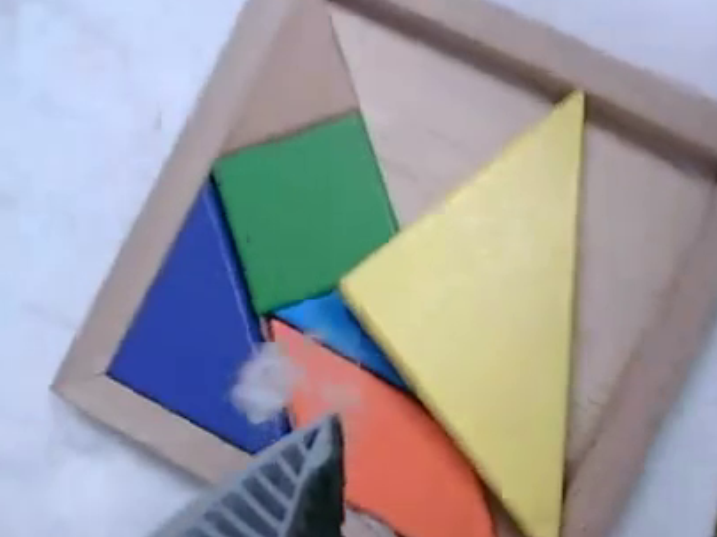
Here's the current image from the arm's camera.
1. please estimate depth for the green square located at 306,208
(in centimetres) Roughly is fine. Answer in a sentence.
The green square located at 306,208 is at a depth of 16 centimetres.
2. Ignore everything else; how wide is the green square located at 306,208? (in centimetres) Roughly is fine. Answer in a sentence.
The real-world width of the green square located at 306,208 is close to 3 centimetres.
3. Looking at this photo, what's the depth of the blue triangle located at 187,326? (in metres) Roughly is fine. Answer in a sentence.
The blue triangle located at 187,326 sits 0.17 metres from the camera.
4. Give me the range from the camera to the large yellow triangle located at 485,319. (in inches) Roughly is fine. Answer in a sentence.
In camera coordinates, the large yellow triangle located at 485,319 has a depth of 6 inches.
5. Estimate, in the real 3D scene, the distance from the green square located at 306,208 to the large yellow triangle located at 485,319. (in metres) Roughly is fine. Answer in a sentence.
Between the green square located at 306,208 and the large yellow triangle located at 485,319, the distance is 0.04 metres.
